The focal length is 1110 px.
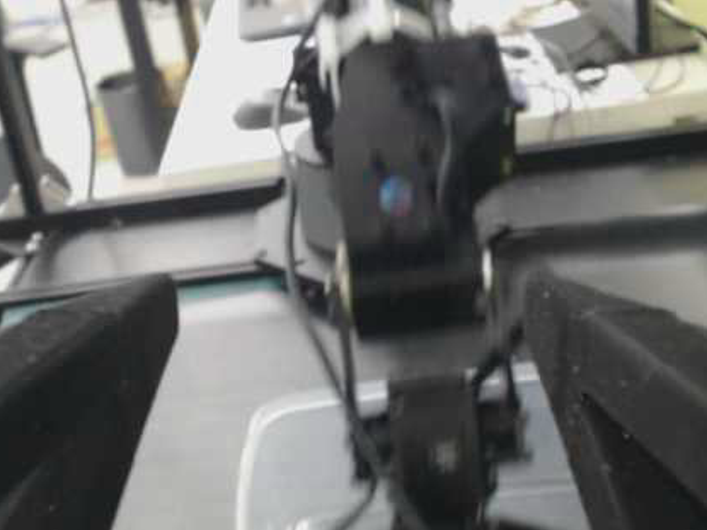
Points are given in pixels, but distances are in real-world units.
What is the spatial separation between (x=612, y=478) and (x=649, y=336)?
20mm

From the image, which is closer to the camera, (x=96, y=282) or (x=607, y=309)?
(x=607, y=309)

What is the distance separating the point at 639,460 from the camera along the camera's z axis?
128 mm

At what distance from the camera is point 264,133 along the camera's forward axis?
41.22 inches

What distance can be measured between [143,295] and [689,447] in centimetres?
7.2

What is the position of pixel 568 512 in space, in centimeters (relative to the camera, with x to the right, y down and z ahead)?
(10.0, 11.5, 51.7)

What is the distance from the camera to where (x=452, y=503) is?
389 millimetres

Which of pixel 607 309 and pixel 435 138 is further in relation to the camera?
pixel 435 138

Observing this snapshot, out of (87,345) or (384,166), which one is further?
(384,166)

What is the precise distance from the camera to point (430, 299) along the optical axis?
39.6 centimetres

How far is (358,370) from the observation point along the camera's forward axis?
62.7cm

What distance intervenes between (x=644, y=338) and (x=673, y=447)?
0.054ft

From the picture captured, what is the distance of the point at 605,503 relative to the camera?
12.6 cm

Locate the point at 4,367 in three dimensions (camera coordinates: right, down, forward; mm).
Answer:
(-34, 10, 107)

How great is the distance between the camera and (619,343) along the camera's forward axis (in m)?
0.116

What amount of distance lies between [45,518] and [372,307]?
0.278 m

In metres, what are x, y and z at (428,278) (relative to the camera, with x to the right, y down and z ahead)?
(0.027, 0.005, 0.393)

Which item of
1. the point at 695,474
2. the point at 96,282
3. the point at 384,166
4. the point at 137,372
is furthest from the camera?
the point at 96,282

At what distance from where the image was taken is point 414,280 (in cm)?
39.3

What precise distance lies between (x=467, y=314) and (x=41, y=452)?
302 millimetres

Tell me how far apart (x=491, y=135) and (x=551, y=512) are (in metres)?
0.194

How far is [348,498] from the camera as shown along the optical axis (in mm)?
536

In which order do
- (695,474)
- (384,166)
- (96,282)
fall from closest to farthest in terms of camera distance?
(695,474) → (384,166) → (96,282)
